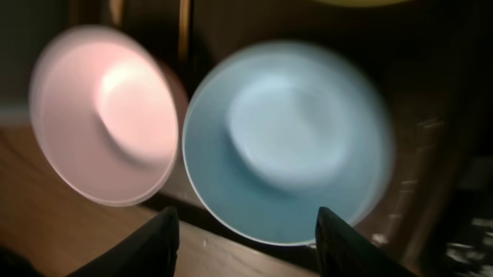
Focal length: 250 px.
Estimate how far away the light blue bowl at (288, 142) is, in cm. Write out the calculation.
Actual size ~ 14.6 cm
Opposite edges: (192, 183), (380, 101)
Apparent size = sqrt((380 - 192)**2 + (183 - 101)**2) = 205 px
Depth = focal length * actual size / apparent size = 250 * 14.6 / 205 = 17.8 cm
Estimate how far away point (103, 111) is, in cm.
22.4
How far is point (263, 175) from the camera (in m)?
0.21
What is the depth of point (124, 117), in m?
0.22
